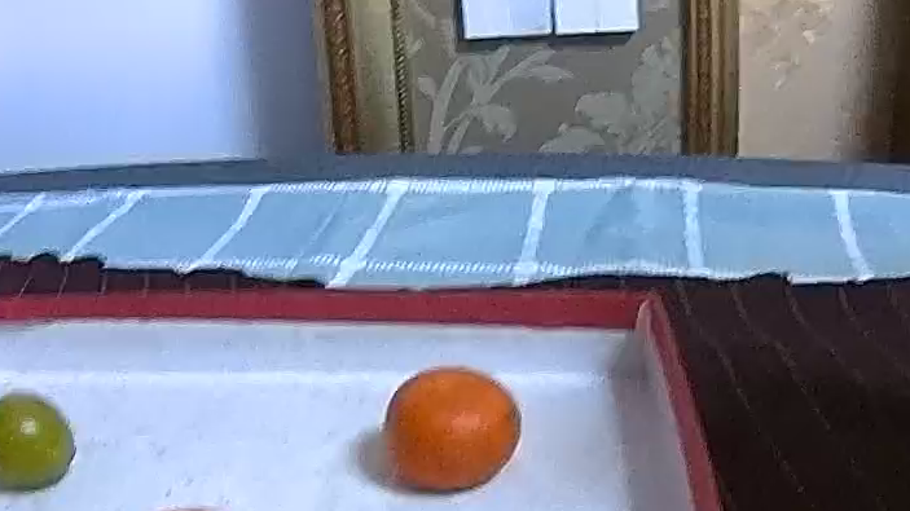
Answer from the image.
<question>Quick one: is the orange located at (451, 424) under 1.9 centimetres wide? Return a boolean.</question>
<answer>False</answer>
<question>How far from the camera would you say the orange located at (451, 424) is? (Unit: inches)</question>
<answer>Somewhere near 11.9 inches.</answer>
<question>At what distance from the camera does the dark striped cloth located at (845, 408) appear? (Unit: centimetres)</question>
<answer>It's roughly 33.9 centimetres from the lens.</answer>
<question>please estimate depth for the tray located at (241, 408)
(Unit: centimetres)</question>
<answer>37.4 centimetres, roughly.</answer>
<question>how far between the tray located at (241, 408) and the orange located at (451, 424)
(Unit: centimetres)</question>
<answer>Estimated: 10.5 centimetres.</answer>
